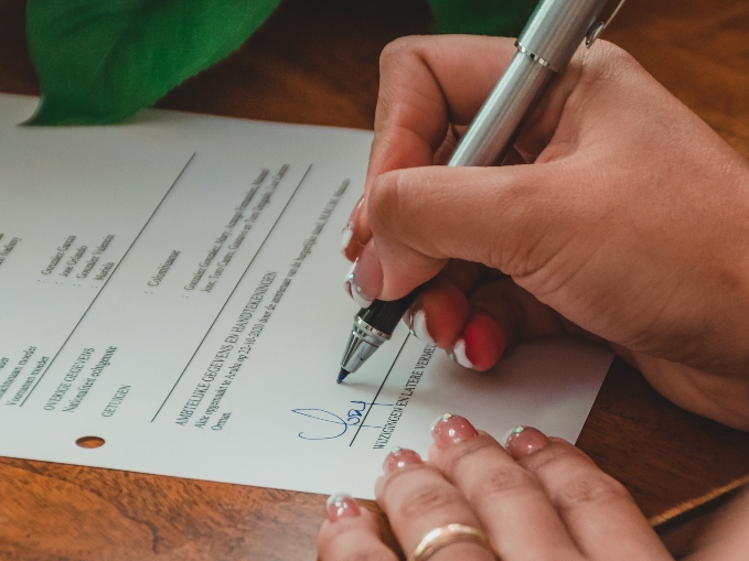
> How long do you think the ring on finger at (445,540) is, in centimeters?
About 1.7 cm.
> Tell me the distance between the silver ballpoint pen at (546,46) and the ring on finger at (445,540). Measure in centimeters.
About 12.2 cm.
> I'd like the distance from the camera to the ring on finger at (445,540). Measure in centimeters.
About 33.9 cm.
